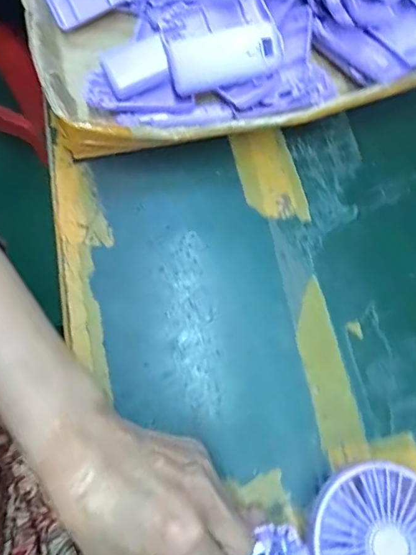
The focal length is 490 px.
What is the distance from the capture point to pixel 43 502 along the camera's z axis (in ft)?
1.187

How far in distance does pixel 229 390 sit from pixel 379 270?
15.3 cm

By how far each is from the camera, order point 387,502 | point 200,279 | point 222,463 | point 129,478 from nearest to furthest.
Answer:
point 129,478 → point 387,502 → point 222,463 → point 200,279

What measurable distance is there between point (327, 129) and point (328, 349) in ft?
0.642

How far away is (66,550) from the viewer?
0.365 metres

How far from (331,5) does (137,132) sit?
20.9 cm

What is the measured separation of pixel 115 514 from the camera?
25.0cm

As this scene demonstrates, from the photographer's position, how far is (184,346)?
0.381 m

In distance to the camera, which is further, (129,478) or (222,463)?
(222,463)

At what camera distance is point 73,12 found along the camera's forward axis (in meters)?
0.469

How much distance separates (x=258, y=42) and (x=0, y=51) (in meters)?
0.837

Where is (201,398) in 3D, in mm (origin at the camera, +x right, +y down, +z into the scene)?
(-4, 85, 371)

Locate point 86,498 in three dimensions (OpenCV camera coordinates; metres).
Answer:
(-0.058, 0.104, 0.251)

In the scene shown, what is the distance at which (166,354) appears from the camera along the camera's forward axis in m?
0.378

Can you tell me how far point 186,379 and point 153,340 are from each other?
0.125ft

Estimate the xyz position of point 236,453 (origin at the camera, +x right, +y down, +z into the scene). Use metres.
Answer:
(0.020, 0.120, 0.361)

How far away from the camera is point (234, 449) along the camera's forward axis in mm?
362

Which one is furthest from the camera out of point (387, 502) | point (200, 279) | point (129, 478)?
point (200, 279)

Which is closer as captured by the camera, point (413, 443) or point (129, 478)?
point (129, 478)

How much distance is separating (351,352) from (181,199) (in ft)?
0.597

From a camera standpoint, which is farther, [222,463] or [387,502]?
[222,463]

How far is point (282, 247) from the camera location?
40.4 cm

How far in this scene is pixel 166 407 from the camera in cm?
36.8
